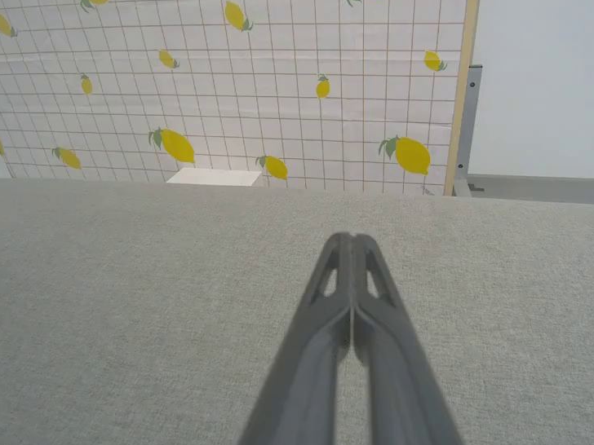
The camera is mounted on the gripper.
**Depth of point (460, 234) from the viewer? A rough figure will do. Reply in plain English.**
14in.

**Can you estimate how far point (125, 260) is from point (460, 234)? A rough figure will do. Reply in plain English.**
Looks like 12in.

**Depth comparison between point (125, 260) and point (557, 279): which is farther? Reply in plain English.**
Point (125, 260) is the more distant one.

